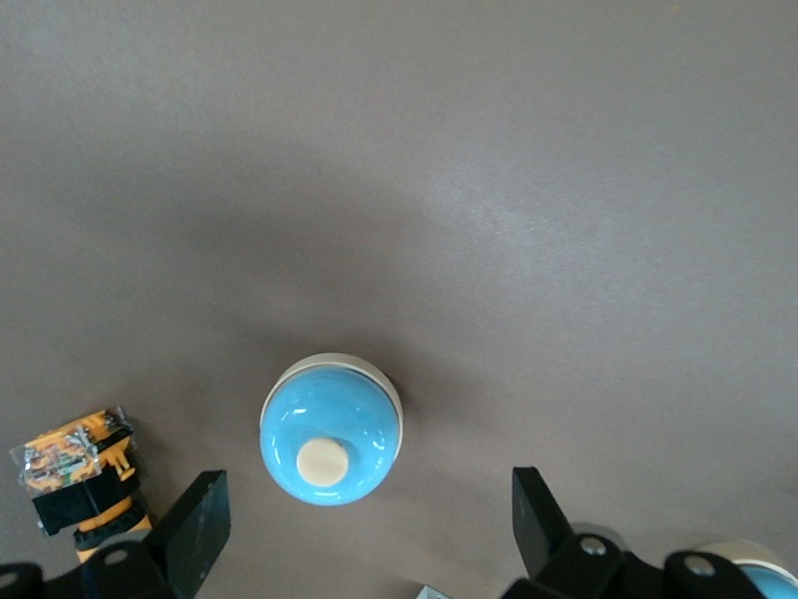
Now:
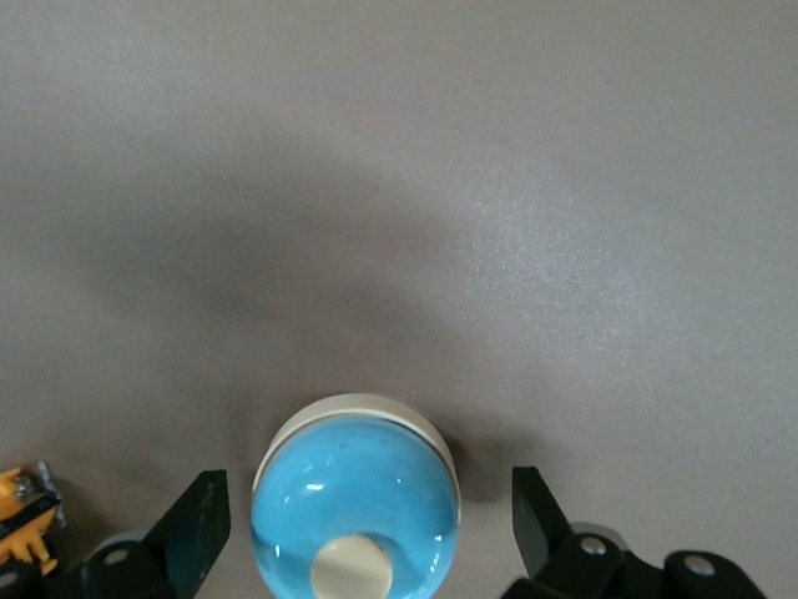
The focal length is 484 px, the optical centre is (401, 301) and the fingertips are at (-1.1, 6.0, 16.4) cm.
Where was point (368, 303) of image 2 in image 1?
[348, 278]
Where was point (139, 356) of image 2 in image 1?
[181, 329]
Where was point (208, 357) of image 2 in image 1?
[229, 328]
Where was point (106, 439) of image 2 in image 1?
[161, 389]
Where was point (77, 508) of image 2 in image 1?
[144, 436]
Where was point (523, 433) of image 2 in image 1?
[461, 373]
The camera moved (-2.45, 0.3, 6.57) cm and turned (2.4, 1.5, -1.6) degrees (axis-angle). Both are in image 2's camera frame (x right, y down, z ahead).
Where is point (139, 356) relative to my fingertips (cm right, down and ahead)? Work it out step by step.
In image 1: (181, 329)
Lens distortion: small
Without the rotation = (181, 329) rotated by (-2.4, -1.5, 1.6) degrees = (164, 343)
Disparity in x = 164 - 139 = 25 px
Pixels from centre = 164 - 401 = -237 px
Depth = (focal length * move right - pixels from centre * move ahead) / disparity = (484 * (-2.45) - (-237) * 6.57) / 25 = (-1185.8 - (-1557.09)) / 25 = 371.29 / 25 = 14.9 cm
Right of the camera = (x - centre x) * depth / focal length = (139 - 401) * 14.9 / 484 = -8.1 cm
Down from the camera = (y - centre y) * depth / focal length = (356 - 301) * 14.9 / 484 = 1.7 cm
From the fingertips = (right, down, depth) - fingertips = (-8.1, 1.7, 14.9) - (-1.1, 6.0, 16.4) = (-7.0, -4.3, -1.5) cm
Is that point where the fingertips would close? no
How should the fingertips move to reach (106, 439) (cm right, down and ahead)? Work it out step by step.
In image 1: (161, 389)
Lens distortion: small
Without the rotation = (161, 389) rotated by (-2.4, -1.5, 1.6) degrees = (140, 404)
Disparity in y = 404 - 439 = -35 px
Pixels from centre = 404 - 301 = 103 px
Depth = (focal length * move down - pixels from centre * move ahead) / disparity = (484 * 0.3 - 103 * 6.57) / (-35) = (145.2 - 676.71) / (-35) = -531.51 / (-35) = 15.2 cm
Right of the camera ≈ -9.4 cm
Down from the camera ≈ 4.4 cm
From the fingertips = (right, down, depth) - fingertips = (-9.4, 4.4, 15.2) - (-1.1, 6.0, 16.4) = (-8.3, -1.6, -1.2) cm
Is that point where the fingertips would close? no
